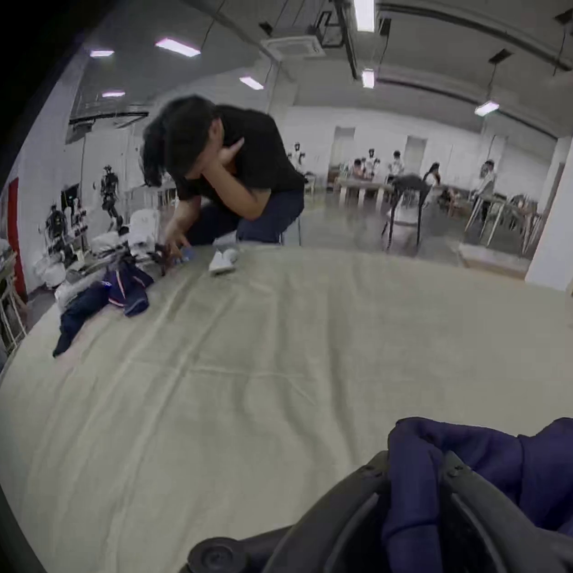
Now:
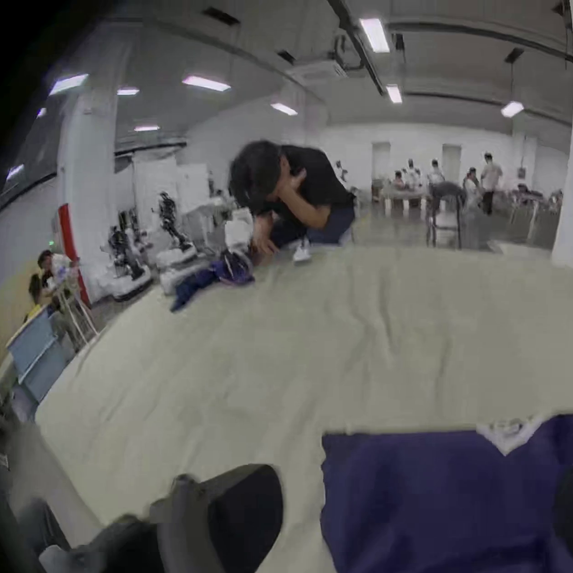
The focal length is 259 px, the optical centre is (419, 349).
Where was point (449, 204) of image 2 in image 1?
[409, 199]
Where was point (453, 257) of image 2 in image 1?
[422, 270]
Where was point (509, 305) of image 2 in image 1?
[520, 367]
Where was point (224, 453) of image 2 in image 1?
out of view
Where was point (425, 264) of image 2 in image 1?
[392, 284]
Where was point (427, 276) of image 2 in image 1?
[397, 309]
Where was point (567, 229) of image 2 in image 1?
[550, 242]
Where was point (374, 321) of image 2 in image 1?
[316, 420]
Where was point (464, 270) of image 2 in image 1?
[447, 297]
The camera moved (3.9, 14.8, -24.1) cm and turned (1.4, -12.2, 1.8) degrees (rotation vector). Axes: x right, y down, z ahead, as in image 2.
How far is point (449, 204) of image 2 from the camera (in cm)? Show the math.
Same point in image 1: (409, 199)
Lens distortion: too large to triangulate
Depth by eye ~ 287.5 cm
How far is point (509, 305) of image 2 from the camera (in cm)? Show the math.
Same point in image 1: (520, 367)
Lens distortion: small
Without the rotation = (520, 367) rotated by (-1.4, 12.2, -1.8) degrees = (591, 371)
Disparity in x = 591 - 509 = 82 px
Pixels from centre = 591 - 419 = 172 px
Depth = (focal length * move right - pixels from centre * move ahead) / disparity = (259 * 3.9 - 172 * (-24.1)) / 82 = (1010.1 - (-4145.2)) / 82 = 5155.3 / 82 = 62.9 cm
